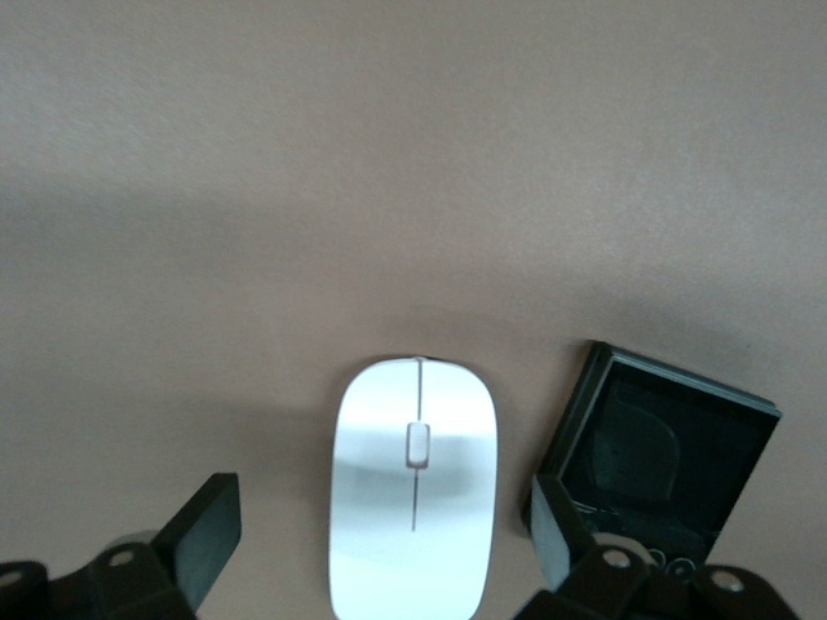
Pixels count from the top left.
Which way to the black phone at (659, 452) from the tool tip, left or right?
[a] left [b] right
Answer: b
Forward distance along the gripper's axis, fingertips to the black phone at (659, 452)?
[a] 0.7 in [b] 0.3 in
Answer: a
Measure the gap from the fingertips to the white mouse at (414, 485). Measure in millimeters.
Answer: 11 mm
